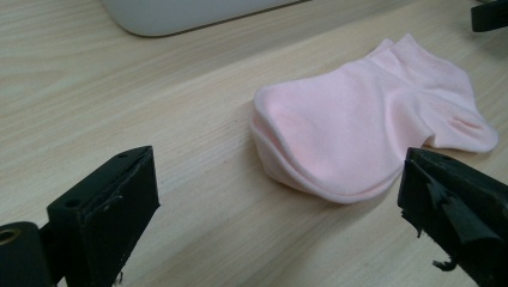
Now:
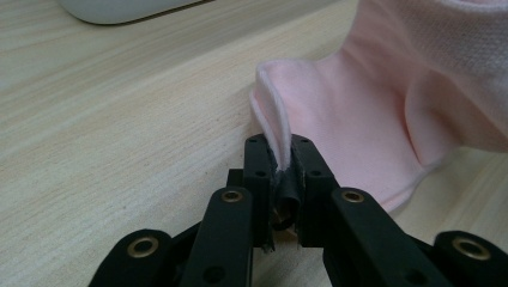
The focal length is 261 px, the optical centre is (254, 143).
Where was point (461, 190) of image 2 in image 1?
hidden
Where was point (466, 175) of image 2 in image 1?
hidden
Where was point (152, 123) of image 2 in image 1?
[184, 120]
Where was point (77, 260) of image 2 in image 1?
hidden
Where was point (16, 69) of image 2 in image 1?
[79, 70]
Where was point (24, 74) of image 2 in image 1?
[85, 74]
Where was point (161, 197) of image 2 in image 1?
[189, 178]
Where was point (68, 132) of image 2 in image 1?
[119, 122]
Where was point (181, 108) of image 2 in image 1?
[207, 109]
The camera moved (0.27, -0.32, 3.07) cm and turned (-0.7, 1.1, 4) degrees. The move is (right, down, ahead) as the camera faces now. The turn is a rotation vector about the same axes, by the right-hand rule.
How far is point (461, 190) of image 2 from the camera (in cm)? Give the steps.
Same point in image 1: hidden, so can't triangulate
Depth ≈ 12.3 cm
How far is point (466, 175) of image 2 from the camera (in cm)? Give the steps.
Same point in image 1: hidden, so can't triangulate
Depth ≈ 12.9 cm
